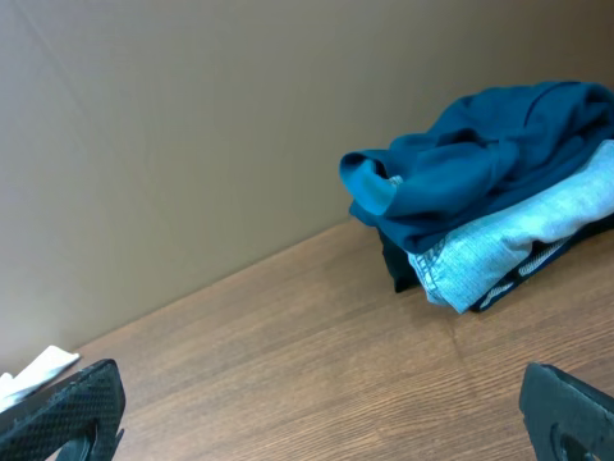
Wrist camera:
the spot at (420, 48) depth from viewpoint: 52.4 centimeters
the spot at (544, 54) farther than the spot at (548, 118) by: 18.4 centimeters
the spot at (394, 318) camera depth: 39.2 centimeters
range the spot at (592, 92) to the spot at (544, 54): 23.6 centimeters
the spot at (456, 319) distance from lens: 35.1 centimeters
